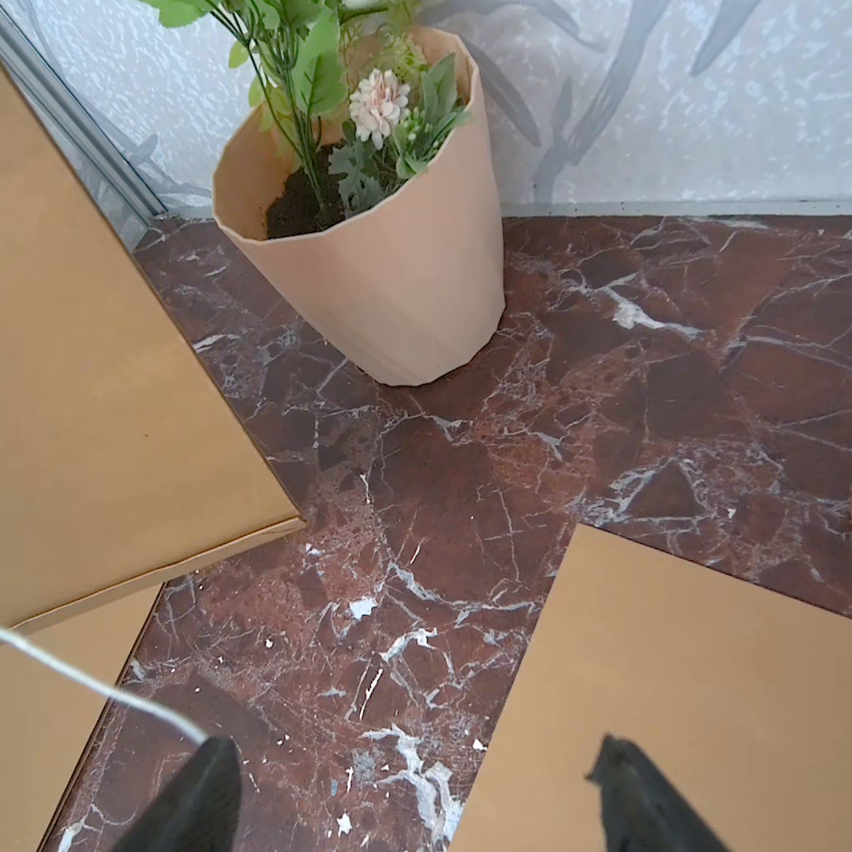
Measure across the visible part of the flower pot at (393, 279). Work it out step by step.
Actual span ≈ 16.4 cm
Opposite edges: (272, 283), (492, 168)
Span in pixels = sqrt((492 - 272)^2 + (283 - 168)^2) = 248 px
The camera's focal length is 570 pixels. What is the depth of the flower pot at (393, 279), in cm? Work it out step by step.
Depth = focal length * actual span / span in pixels = 570 * 16.4 / 248 = 37.7 cm
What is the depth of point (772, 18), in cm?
38.3
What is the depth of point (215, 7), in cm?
35.2
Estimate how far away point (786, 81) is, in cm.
40.8
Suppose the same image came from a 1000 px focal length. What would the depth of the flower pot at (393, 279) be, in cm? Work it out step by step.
Depth = focal length * actual span / span in pixels = 1000 * 16.4 / 248 = 66.1 cm
